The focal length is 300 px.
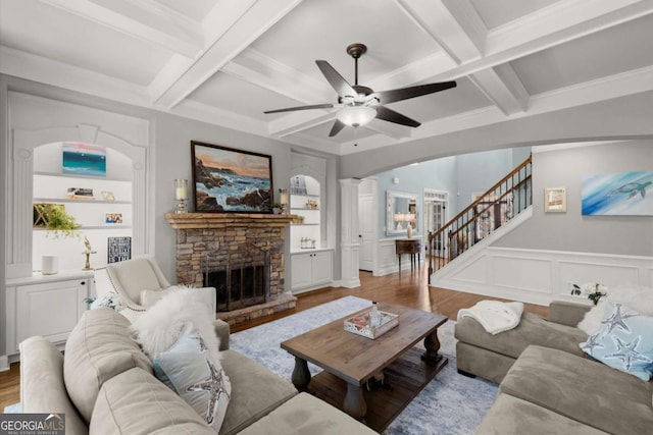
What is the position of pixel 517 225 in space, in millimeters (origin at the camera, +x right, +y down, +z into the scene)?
(3283, 140, 5160)

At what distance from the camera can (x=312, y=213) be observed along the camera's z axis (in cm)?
618

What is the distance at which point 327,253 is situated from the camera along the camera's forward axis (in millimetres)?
5961

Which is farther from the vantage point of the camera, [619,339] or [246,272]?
[246,272]

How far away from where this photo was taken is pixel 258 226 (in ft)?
15.1

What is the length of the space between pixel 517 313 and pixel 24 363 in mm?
3185

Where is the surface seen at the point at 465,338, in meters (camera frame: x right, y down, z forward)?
(1.22, 1.07, 2.64)

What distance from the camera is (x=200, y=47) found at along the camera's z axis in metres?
2.53

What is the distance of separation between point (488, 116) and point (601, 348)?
312 cm

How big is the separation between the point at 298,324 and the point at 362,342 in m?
1.76

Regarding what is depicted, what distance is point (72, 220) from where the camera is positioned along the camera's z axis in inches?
131

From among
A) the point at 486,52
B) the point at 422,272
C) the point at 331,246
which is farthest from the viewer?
the point at 422,272

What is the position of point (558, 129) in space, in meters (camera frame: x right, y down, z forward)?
(2.81, -1.06, 3.64)

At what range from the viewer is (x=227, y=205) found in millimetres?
4332

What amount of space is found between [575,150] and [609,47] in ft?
8.18

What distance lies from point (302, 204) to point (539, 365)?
465 centimetres

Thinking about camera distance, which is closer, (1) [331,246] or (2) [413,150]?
(2) [413,150]

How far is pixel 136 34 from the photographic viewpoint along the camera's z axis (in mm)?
2297

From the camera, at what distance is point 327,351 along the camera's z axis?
2205 mm

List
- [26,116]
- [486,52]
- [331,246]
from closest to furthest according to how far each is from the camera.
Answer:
[486,52] → [26,116] → [331,246]

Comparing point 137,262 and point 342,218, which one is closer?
point 137,262

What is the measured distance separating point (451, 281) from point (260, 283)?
12.0 feet

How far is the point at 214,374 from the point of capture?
1.42m
